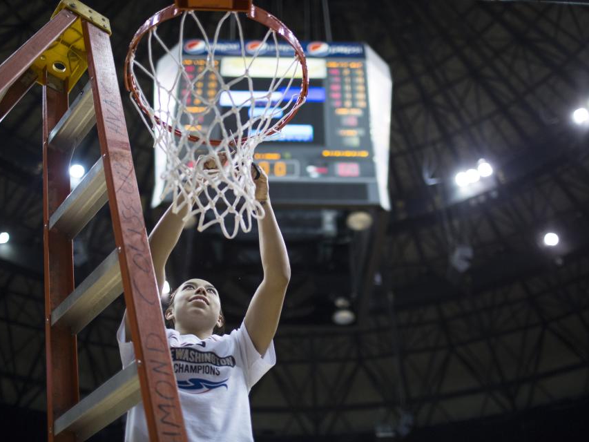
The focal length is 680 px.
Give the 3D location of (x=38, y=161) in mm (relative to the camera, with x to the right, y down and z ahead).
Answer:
(-5214, -1202, 13837)

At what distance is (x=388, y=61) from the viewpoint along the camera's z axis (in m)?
14.9

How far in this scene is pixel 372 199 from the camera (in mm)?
7405

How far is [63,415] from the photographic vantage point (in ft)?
8.40

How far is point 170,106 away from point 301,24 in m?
7.04

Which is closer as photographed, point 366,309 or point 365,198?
point 365,198

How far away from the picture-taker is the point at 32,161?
13858mm

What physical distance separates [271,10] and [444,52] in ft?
12.8

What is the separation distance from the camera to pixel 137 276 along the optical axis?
2.41 metres

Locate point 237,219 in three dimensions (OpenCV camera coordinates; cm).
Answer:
(-29, -1, 350)

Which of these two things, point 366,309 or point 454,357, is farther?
point 454,357

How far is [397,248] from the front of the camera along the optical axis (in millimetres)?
18386

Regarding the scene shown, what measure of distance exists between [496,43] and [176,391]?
44.9 feet

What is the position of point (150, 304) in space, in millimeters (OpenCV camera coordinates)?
(-502, 293, 2383)

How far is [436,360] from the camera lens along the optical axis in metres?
20.4

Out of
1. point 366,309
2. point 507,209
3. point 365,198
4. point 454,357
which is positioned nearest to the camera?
point 365,198

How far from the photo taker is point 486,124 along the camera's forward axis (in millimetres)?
15879

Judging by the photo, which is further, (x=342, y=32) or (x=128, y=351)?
(x=342, y=32)

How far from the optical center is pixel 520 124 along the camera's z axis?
15.5 metres

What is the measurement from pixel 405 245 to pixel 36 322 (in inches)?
390

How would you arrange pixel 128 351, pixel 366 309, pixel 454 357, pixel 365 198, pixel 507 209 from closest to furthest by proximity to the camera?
pixel 128 351 < pixel 365 198 < pixel 366 309 < pixel 507 209 < pixel 454 357

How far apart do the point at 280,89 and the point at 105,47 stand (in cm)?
468

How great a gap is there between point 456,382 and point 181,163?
59.7ft
